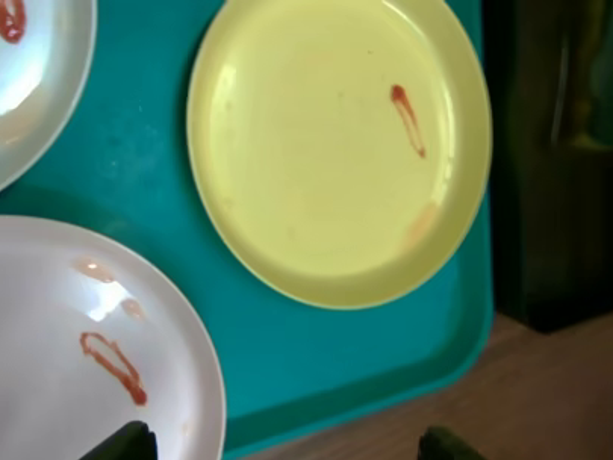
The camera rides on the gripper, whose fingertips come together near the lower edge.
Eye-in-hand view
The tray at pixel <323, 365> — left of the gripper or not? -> No.
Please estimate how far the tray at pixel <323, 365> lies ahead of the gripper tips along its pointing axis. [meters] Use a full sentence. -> The forward distance from the fingertips along the gripper's pointing direction to the tray at pixel <323, 365> is 0.170m.
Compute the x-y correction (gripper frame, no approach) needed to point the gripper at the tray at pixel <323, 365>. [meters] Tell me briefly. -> The gripper should go 0.022m right and 0.107m down.
